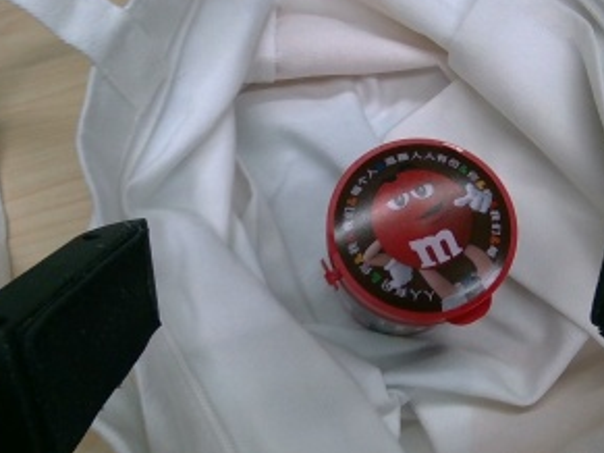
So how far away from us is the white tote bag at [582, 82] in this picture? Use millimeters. Approximately 212 mm.
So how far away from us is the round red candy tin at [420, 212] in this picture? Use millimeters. Approximately 151 mm.
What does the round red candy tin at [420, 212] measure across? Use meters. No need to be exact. Approximately 0.06 m.
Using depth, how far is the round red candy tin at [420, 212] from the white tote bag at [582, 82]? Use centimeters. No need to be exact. Approximately 12 cm.
